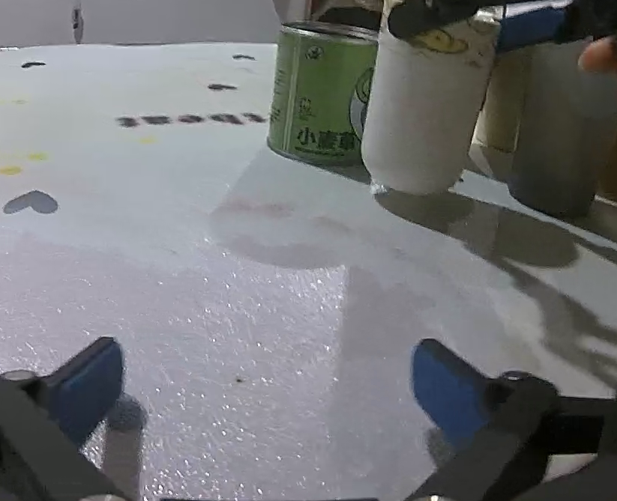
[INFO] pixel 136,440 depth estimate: 0.14 m
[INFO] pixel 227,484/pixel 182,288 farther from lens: pixel 182,288
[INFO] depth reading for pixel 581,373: 0.19 m
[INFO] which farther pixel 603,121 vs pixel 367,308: pixel 603,121
